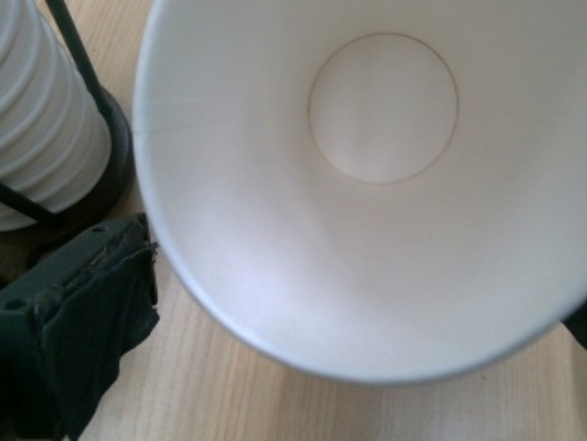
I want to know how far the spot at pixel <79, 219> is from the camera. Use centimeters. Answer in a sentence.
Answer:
The z-distance from the camera to the spot at pixel <79, 219> is 19.9 cm.
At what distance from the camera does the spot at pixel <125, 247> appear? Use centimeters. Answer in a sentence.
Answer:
The scene depth at the spot at pixel <125, 247> is 8.0 cm.
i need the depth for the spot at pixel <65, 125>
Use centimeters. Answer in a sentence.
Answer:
The range from the camera to the spot at pixel <65, 125> is 16.9 cm.
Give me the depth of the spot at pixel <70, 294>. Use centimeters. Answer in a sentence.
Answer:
The range from the camera to the spot at pixel <70, 294> is 6.5 cm.
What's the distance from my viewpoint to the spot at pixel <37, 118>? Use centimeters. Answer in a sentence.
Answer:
The z-distance from the camera to the spot at pixel <37, 118> is 15.3 cm.
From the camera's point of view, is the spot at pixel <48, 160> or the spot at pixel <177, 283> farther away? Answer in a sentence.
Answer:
Of the spot at pixel <177, 283> and the spot at pixel <48, 160>, the one with the larger depth is the spot at pixel <177, 283>.
